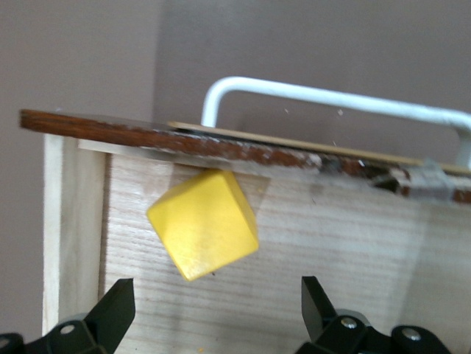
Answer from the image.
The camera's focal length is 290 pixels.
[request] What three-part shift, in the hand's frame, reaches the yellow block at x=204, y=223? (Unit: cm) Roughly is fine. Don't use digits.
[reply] left: one centimetre, up: four centimetres, back: zero centimetres
